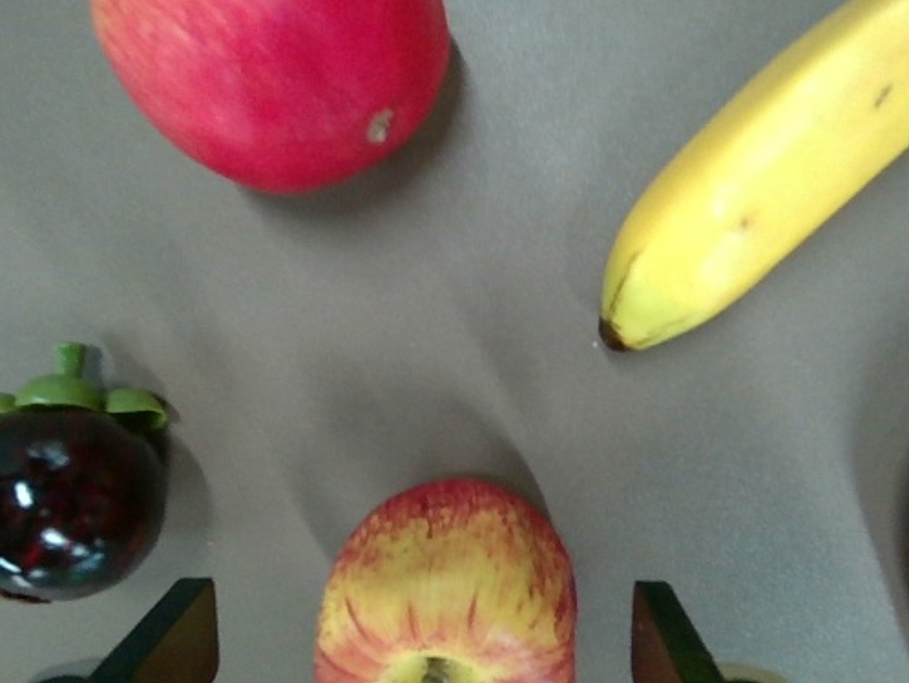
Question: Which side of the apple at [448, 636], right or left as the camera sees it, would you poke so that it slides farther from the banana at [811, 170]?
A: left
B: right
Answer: B: right

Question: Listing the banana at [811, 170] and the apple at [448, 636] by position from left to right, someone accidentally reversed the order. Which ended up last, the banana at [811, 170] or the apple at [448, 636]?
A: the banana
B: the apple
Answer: B: the apple

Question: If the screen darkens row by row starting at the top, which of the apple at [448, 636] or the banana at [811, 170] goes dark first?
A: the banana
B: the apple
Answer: A: the banana

